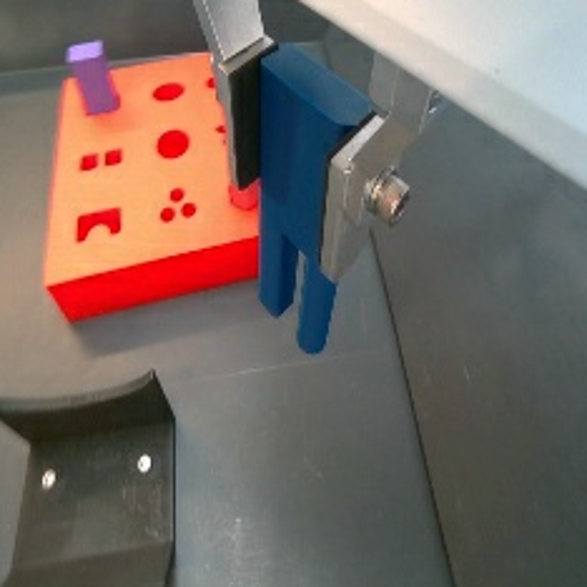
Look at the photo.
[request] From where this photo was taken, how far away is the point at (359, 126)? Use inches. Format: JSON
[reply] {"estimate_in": 4.4}
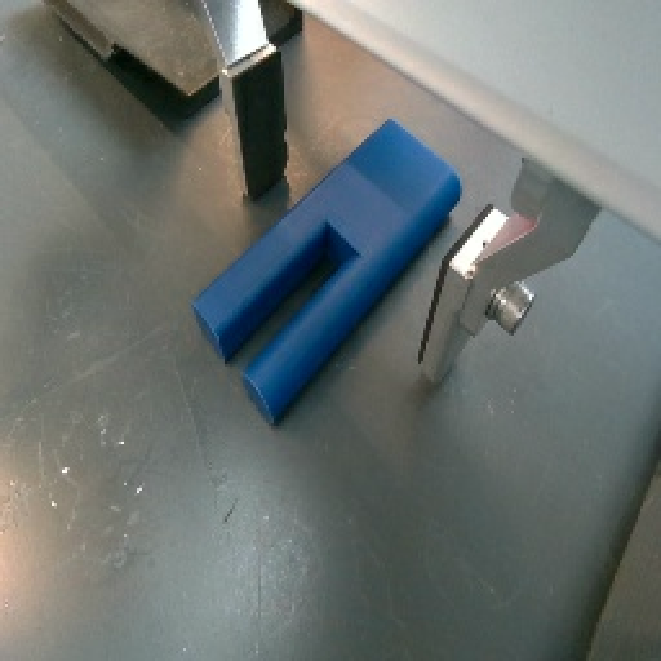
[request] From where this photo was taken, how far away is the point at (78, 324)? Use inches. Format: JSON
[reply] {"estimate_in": 5.6}
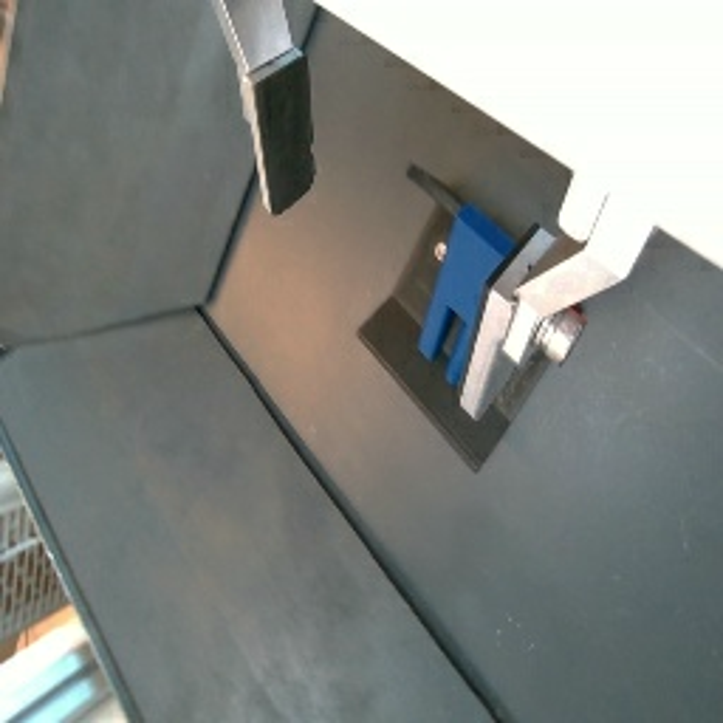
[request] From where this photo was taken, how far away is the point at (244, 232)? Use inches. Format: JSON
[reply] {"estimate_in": 17.4}
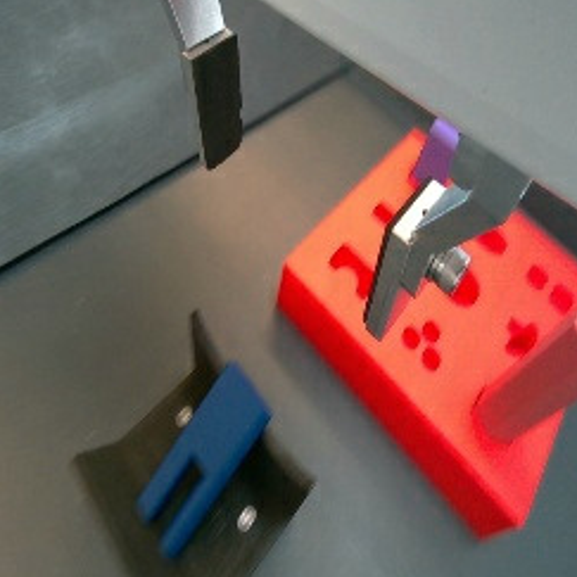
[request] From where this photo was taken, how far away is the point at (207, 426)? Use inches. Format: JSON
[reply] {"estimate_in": 9.6}
